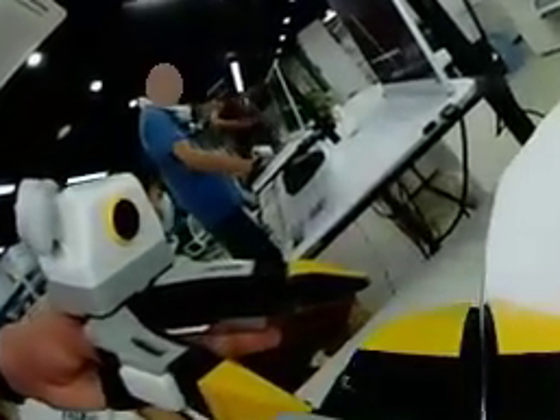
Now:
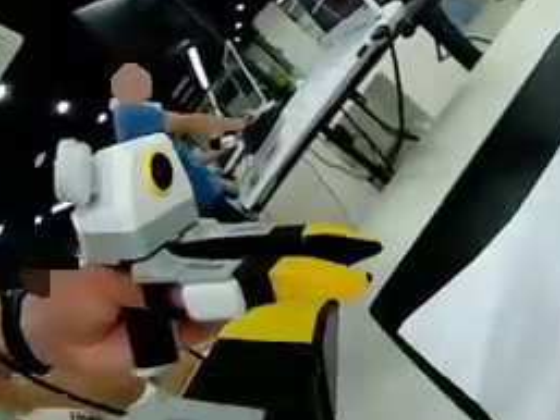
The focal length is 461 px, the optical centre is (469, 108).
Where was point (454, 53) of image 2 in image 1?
[510, 125]
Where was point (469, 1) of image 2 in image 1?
[515, 52]
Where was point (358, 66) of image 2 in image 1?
[422, 141]
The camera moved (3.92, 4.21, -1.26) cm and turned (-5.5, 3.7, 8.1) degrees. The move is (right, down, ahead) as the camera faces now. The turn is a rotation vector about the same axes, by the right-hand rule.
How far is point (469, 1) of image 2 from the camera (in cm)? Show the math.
Match in image 1: (515, 52)
Lens distortion: small
Without the rotation = (515, 52) rotated by (5.5, -3.7, -8.1) degrees = (474, 3)
Parallax in x = 474 - 469 = 5 px, too small to triangulate
Estimated depth: about 393.3 cm
